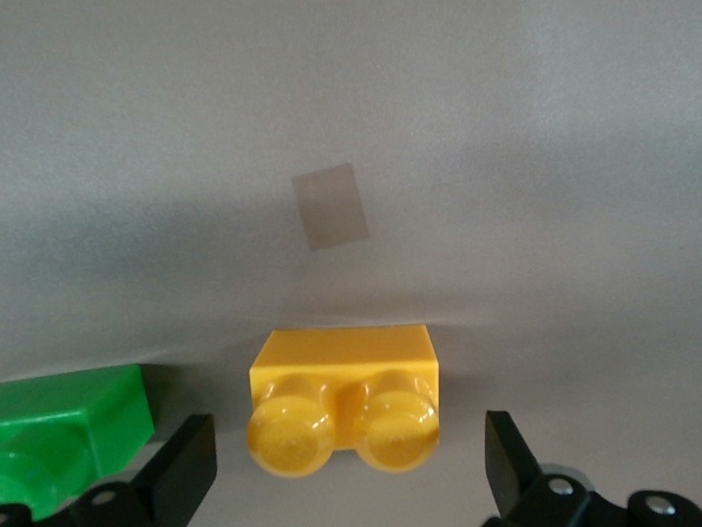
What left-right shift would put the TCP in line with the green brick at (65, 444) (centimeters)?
Left by 8.8 cm
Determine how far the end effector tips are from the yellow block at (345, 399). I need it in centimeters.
2.0 cm
